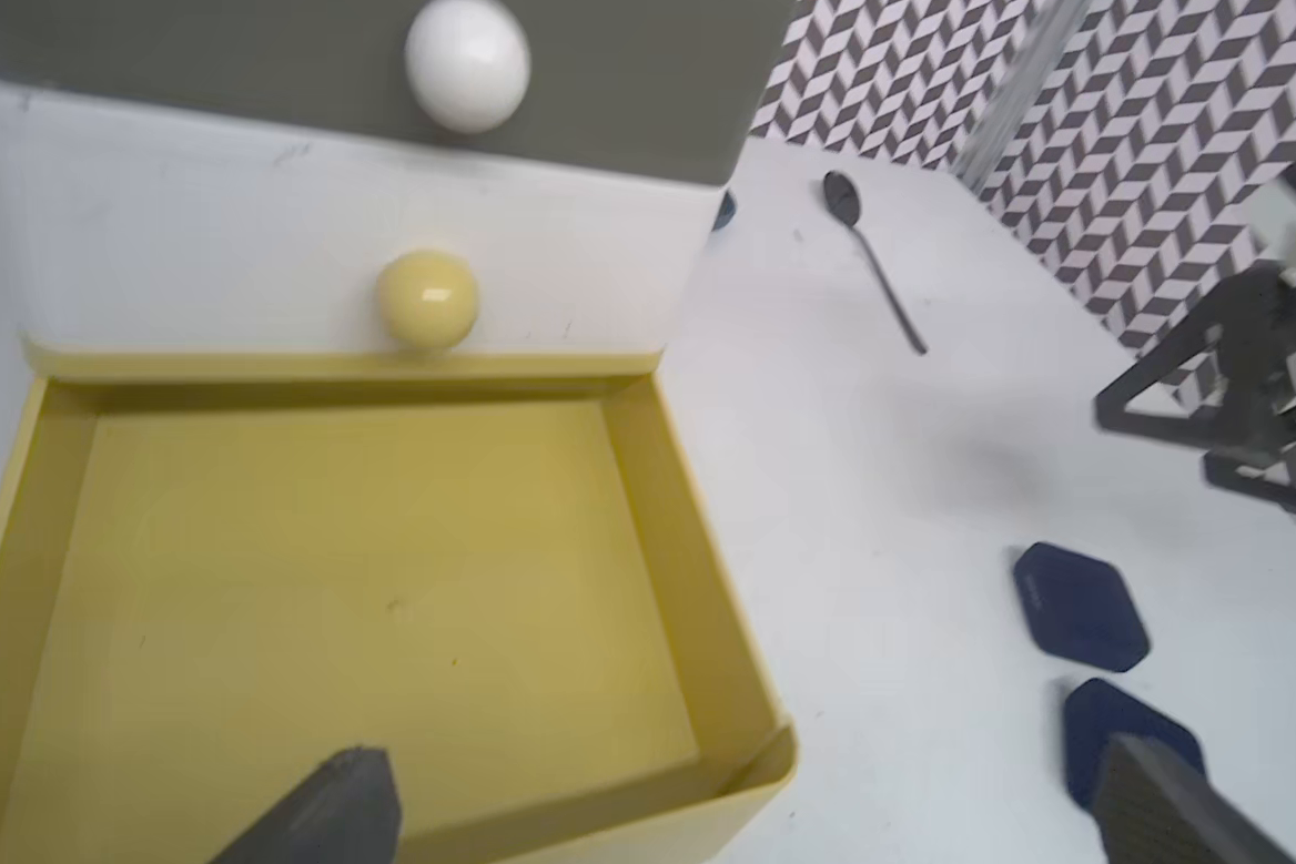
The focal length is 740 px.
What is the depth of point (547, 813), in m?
0.238
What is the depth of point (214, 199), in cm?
20.0
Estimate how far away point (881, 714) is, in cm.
31.1
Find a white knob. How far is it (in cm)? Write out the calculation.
Pixel: (465, 51)
Opposite edges: (409, 74), (527, 48)
Size in pixels = sqrt((527 - 409)**2 + (74 - 48)**2) = 121 px
Physical size ~ 3.0 cm
Distance from the camera = focal length * physical size / size in pixels = 740 * 3.0 / 121 = 18.3 cm
